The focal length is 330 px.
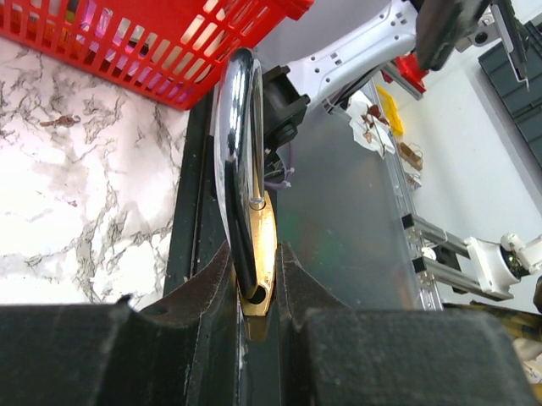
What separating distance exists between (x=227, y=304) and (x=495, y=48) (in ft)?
9.885

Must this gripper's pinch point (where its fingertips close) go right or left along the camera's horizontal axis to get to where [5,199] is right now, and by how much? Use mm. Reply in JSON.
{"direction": "left", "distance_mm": 243}

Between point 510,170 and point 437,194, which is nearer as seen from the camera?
point 510,170

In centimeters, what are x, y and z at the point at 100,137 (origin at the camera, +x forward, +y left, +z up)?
(39.4, 20.7, 8.3)

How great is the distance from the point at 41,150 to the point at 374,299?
538 millimetres

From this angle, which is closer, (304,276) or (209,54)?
(304,276)

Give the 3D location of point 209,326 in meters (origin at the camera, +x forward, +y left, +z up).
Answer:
(0.066, 0.013, -0.024)

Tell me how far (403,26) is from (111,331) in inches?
19.45

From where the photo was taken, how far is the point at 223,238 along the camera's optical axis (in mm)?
442

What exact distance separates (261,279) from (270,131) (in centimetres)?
32.2

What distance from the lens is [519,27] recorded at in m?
0.556

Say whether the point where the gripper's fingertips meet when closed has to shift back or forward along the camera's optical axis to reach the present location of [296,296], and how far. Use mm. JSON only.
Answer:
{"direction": "back", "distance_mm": 64}

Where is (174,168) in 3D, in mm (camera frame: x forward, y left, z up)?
(442, 131, 51)

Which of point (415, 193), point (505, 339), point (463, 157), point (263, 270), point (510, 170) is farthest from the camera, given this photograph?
point (415, 193)

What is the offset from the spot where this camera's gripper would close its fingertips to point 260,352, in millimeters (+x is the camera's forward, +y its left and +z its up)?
(249, 9, -156)

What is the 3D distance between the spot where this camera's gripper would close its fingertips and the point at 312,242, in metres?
0.410

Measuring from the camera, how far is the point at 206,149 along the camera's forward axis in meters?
0.494

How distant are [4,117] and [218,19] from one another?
24.3 centimetres

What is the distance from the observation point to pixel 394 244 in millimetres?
716

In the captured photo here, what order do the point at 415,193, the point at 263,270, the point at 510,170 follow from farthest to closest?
the point at 415,193, the point at 510,170, the point at 263,270

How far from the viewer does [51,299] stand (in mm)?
293

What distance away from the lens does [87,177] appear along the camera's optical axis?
14.28 inches

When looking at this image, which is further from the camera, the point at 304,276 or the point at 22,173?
the point at 22,173

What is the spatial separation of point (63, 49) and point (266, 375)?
1.490ft

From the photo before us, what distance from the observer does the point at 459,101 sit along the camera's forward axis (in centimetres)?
252.3

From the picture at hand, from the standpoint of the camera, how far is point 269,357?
1.322ft

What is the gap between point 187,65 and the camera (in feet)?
1.351
